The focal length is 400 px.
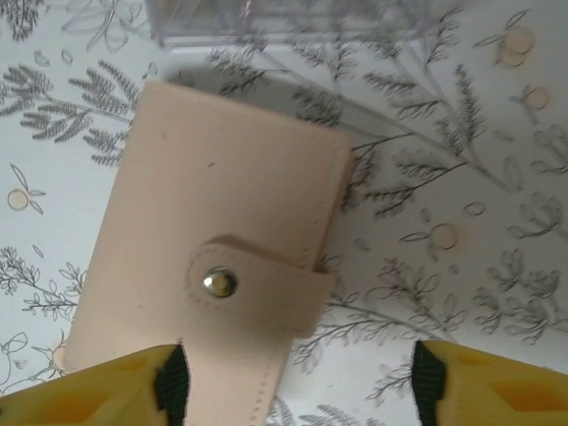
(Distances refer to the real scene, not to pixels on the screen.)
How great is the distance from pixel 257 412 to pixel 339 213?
0.231 ft

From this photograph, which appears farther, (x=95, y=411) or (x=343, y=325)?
(x=343, y=325)

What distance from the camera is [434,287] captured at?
0.136m

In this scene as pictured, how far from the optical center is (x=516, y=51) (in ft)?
0.421

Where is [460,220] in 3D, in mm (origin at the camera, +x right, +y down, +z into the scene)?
(60, 2, 134)

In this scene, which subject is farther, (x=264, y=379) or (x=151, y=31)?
(x=151, y=31)

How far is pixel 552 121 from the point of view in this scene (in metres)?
0.128

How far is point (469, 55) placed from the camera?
0.131 m

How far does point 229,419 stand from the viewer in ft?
0.419

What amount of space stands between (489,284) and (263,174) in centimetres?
8.6

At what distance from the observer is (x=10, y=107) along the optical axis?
0.508 feet

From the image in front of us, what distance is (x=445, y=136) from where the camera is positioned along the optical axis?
0.436ft

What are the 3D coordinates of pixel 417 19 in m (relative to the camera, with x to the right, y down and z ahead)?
(0.046, -0.066, 0.132)

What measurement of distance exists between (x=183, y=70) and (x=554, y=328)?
15.8 cm

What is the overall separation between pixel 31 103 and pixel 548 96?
0.187m

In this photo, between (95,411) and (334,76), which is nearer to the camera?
(95,411)

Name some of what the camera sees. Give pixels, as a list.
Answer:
- clear plastic case [324,11]

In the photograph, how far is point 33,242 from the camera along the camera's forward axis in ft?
0.512
